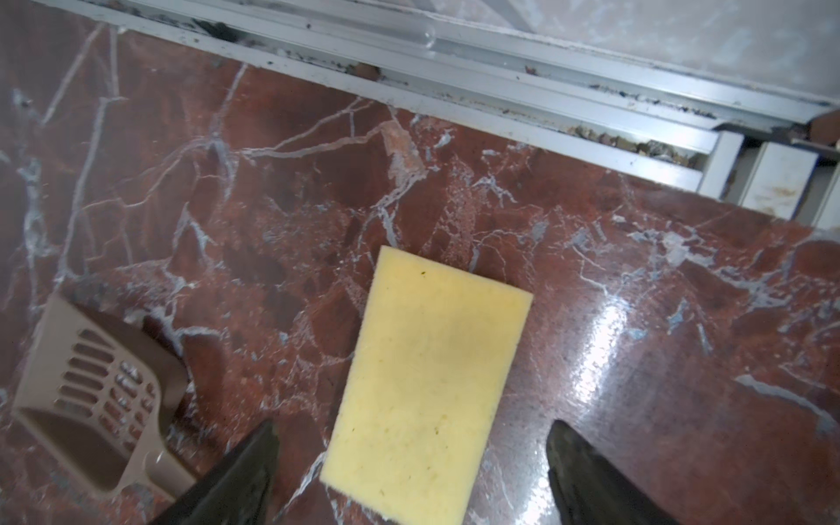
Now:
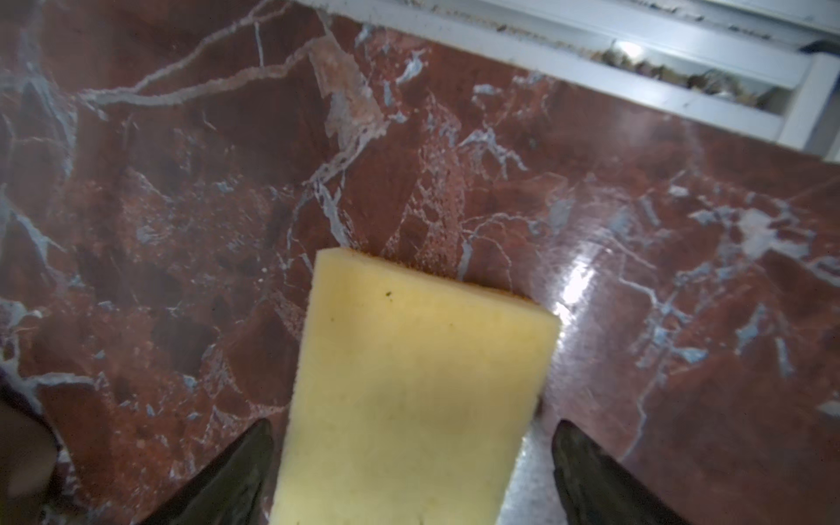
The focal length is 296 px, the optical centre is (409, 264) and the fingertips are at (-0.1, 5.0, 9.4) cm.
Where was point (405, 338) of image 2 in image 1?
[432, 302]
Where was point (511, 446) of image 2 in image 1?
[499, 378]
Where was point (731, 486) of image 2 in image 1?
[673, 440]
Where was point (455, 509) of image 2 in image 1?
[460, 423]
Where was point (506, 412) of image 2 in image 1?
[496, 354]
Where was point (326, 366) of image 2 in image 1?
[381, 318]
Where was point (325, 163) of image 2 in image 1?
[386, 195]
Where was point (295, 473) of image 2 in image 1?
[354, 392]
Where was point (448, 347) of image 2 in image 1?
[459, 308]
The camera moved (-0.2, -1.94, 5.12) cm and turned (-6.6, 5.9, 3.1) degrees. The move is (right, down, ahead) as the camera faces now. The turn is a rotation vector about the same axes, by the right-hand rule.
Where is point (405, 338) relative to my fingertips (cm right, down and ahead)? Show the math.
Same point in image 1: (432, 302)
Lens distortion: small
Corrected for the turn = (432, 302) rotated by (6.6, -5.9, -3.1) degrees = (402, 267)
Disparity in y = 267 − 338 = -71 px
Pixels from centre = 267 − 264 = 3 px
Depth = (focal length × move down − pixels from centre × move ahead) / disparity = (296 × (-1.94) − 3 × 5.12) / (-71) = (-574.24 − 15.36) / (-71) = -589.6 / (-71) = 8.3 cm
Right of the camera ≈ -0.1 cm
Down from the camera ≈ 1.9 cm
Offset = (right, down, depth) − fingertips = (-0.1, 1.9, 8.3) − (-0.1, 5.0, 9.4) = (0.0, -3.1, -1.1) cm
Between the fingers? no
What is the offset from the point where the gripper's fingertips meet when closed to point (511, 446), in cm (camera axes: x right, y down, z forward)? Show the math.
Same point in image 1: (499, 378)
Lens distortion: small
Corrected for the turn = (499, 378) rotated by (6.6, -5.9, -3.1) degrees = (469, 334)
Disparity in y = 334 − 446 = -112 px
Pixels from centre = 334 − 264 = 70 px
Depth = (focal length × move down − pixels from centre × move ahead) / disparity = (296 × (-1.94) − 70 × 5.12) / (-112) = (-574.24 − 358.4) / (-112) = -932.64 / (-112) = 8.3 cm
Right of the camera ≈ 2.9 cm
Down from the camera ≈ 4.8 cm
Offset = (right, down, depth) − fingertips = (2.9, 4.8, 8.3) − (-0.1, 5.0, 9.4) = (3.0, -0.2, -1.1) cm
Between the fingers? maybe
